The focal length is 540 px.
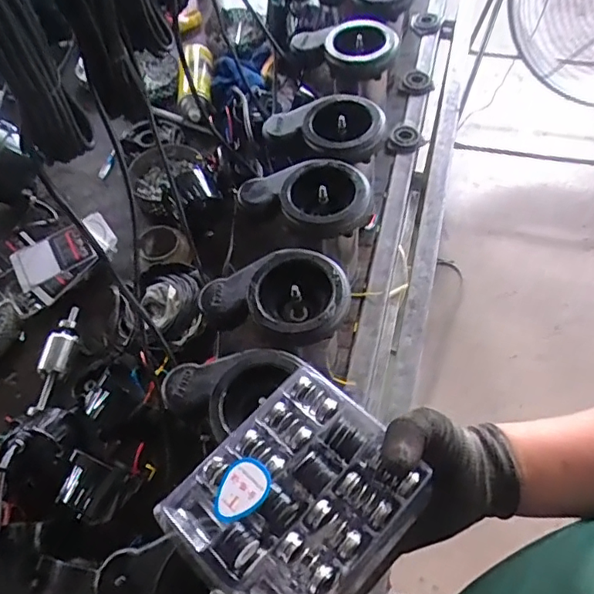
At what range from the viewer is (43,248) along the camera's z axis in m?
0.858

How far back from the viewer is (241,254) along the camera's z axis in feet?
3.125

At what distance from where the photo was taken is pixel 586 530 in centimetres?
35.5

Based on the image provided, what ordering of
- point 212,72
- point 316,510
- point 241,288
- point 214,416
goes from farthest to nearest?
1. point 212,72
2. point 241,288
3. point 214,416
4. point 316,510

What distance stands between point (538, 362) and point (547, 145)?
106.5 centimetres

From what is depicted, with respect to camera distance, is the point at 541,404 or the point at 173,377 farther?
the point at 541,404

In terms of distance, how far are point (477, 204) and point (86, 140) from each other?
6.080 feet

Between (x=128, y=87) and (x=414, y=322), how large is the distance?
49.1cm

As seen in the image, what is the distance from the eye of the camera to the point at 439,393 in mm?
1562

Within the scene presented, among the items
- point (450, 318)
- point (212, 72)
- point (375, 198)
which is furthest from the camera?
point (450, 318)

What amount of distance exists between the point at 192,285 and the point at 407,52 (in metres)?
0.716

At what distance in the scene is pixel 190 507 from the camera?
0.403 meters

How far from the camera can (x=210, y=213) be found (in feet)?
2.871

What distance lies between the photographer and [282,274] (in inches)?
25.25

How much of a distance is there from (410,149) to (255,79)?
1.112 ft

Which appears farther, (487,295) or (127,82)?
(487,295)

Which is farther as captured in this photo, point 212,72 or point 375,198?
point 212,72

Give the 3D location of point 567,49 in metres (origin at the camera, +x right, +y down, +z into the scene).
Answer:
(1.038, -0.949, 2.059)

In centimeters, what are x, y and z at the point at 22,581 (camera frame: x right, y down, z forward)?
(-29.7, 30.8, 58.1)

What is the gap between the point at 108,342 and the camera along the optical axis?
2.611 ft

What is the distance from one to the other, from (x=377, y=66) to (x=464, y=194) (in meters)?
1.352

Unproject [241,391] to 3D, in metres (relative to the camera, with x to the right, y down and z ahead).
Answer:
(-0.061, 0.104, 0.589)

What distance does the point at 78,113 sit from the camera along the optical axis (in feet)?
1.624
